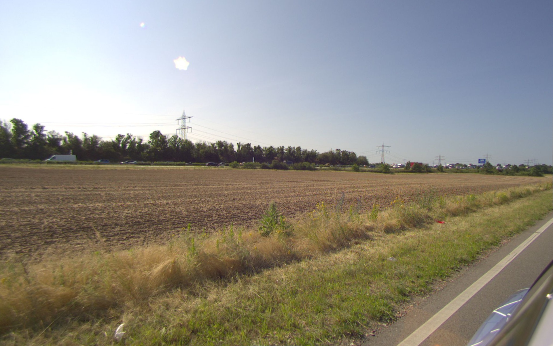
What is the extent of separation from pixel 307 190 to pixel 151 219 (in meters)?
14.0

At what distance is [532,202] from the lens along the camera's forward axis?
14398 millimetres

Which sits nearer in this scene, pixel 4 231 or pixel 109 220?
pixel 4 231

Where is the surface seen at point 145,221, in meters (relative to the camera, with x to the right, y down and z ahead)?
(-3.99, 1.57, 8.98)

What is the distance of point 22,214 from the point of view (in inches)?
372

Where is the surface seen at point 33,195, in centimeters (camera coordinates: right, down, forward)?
(-1190, 123, 1423)

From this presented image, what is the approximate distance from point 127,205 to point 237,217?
5.23 m

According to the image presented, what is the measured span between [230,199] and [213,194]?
9.89 feet

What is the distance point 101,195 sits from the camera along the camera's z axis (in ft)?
49.8

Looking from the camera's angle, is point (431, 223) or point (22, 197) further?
point (22, 197)

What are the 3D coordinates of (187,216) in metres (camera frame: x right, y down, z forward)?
(-2.93, 1.56, 9.89)

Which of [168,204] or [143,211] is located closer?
[143,211]

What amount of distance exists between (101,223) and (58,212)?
2.83 m

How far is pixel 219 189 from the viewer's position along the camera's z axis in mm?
20891

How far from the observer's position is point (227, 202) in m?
13.6

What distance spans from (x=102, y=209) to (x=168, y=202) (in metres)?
2.94

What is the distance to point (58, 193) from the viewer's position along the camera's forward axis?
15.4m

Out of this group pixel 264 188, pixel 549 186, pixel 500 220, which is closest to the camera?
pixel 500 220

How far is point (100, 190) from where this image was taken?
18.6m

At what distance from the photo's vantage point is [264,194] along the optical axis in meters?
18.1

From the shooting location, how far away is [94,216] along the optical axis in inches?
367

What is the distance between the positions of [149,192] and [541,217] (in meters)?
18.4

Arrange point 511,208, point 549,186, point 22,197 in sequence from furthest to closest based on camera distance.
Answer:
point 549,186, point 22,197, point 511,208
